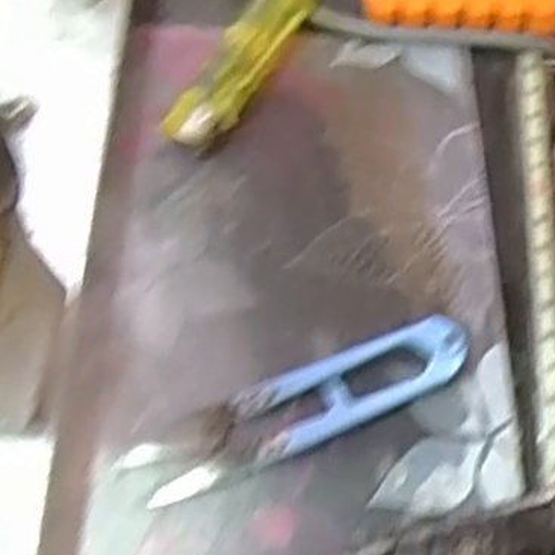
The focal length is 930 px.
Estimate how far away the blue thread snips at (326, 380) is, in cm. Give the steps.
Edges: (117, 472), (465, 333)
Real span ≈ 11.1 cm
Apparent span = √((465 − 117)² + (472 − 333)²) = 375 px
Distance from the camera = focal length × real span ÷ apparent span = 930 × 11.1 ÷ 375 = 27.5 cm
